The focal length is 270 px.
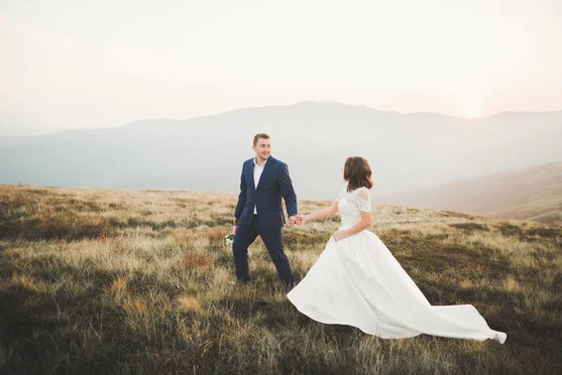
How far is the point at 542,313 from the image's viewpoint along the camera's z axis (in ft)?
15.2

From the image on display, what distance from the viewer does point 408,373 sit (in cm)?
287

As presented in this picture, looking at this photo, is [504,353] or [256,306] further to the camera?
[256,306]

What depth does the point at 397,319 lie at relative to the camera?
3.80 m

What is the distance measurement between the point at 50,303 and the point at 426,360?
4.89m

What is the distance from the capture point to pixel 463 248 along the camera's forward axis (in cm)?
971

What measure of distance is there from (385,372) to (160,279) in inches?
157

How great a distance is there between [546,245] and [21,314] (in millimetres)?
15351

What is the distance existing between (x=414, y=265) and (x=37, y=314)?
309 inches

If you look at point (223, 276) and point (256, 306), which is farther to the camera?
point (223, 276)

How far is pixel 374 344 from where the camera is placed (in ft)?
10.9

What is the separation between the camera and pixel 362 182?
4380 millimetres

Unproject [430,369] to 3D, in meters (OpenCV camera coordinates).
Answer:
(1.57, 1.93, 2.91)

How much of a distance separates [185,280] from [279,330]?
233cm

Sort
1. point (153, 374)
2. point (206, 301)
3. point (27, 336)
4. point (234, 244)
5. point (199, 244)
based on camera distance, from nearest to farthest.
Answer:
point (153, 374) < point (27, 336) < point (206, 301) < point (234, 244) < point (199, 244)

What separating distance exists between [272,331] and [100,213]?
11.0 m

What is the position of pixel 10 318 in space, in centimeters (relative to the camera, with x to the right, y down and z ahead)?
(-341, 165, 342)

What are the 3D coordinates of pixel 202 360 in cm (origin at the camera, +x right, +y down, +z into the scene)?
(-83, 181, 286)

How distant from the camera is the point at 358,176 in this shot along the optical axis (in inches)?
171

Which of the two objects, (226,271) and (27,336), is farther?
(226,271)

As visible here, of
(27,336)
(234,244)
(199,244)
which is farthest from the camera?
(199,244)

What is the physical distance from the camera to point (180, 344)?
316cm

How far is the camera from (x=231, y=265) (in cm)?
637
